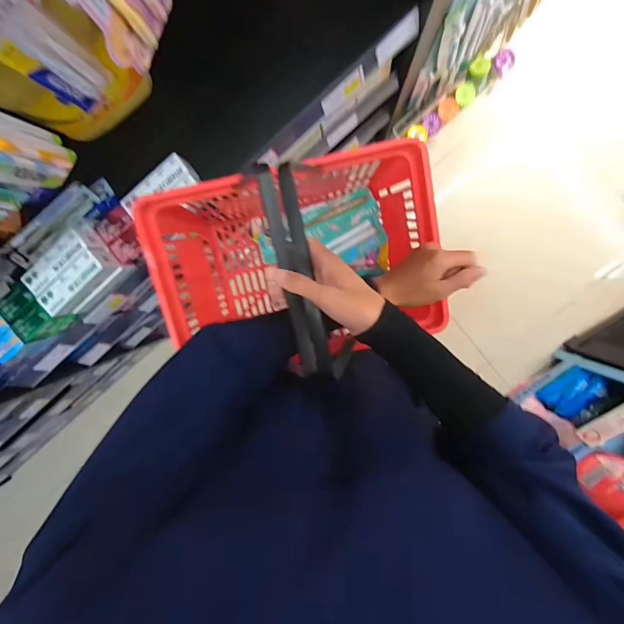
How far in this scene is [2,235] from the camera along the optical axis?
0.718m

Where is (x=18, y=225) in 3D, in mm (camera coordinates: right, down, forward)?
(-626, -184, 729)

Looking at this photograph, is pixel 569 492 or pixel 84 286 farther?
pixel 84 286

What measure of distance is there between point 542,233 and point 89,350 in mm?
1917

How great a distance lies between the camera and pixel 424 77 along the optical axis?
0.900 metres

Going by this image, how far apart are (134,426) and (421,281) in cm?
35.2

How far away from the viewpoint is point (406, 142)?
48.0cm

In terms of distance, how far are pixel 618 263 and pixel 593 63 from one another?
893mm

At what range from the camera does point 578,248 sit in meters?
1.562

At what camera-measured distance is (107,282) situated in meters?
0.693

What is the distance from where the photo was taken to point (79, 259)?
635 millimetres

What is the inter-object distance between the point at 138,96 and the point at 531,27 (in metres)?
1.888

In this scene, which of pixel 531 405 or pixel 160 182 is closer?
pixel 160 182

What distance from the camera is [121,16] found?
38.1 cm

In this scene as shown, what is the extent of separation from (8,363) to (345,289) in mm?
736

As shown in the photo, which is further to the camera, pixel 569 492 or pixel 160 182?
pixel 160 182

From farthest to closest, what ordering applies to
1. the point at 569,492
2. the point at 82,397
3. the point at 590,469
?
1. the point at 82,397
2. the point at 590,469
3. the point at 569,492

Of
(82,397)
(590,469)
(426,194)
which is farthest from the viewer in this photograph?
(82,397)

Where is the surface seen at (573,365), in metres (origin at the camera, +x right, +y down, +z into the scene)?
(0.965, 0.198, 1.264)

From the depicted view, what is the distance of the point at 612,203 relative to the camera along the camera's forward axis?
1521 mm

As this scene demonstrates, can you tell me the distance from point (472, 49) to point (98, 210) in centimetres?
99.5

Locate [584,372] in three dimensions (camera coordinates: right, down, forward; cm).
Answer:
(97.3, 21.6, 122.1)

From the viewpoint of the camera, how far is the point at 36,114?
54.3 centimetres
